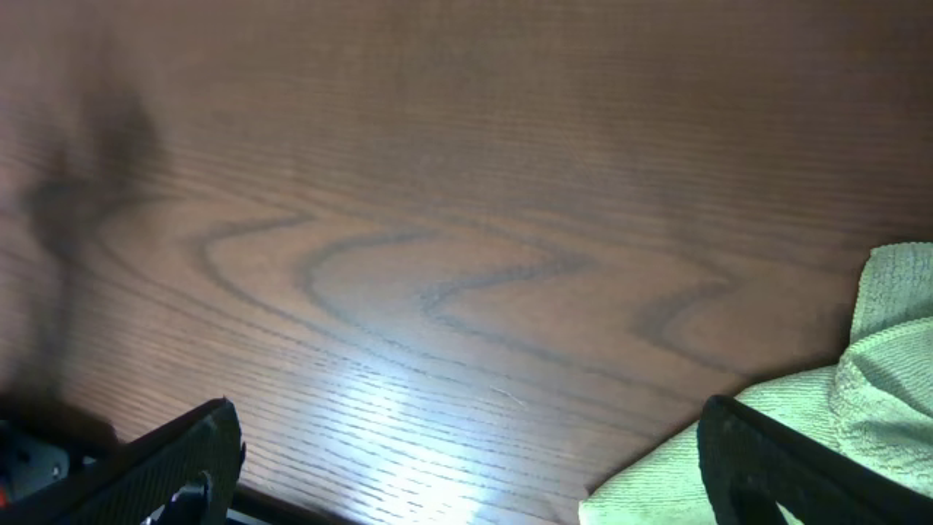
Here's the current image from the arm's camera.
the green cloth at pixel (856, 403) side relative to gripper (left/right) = right
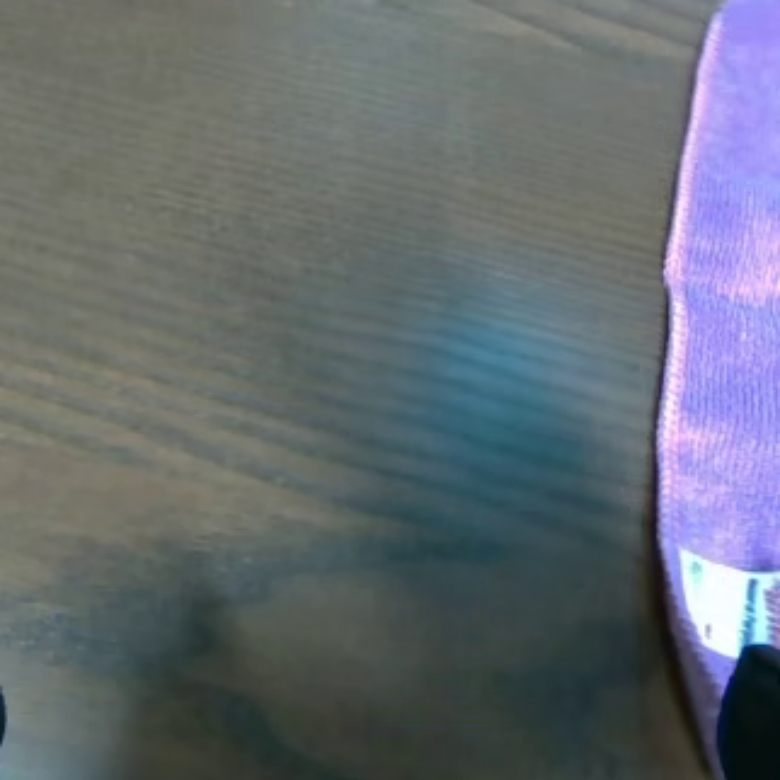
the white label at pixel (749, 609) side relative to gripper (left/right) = right
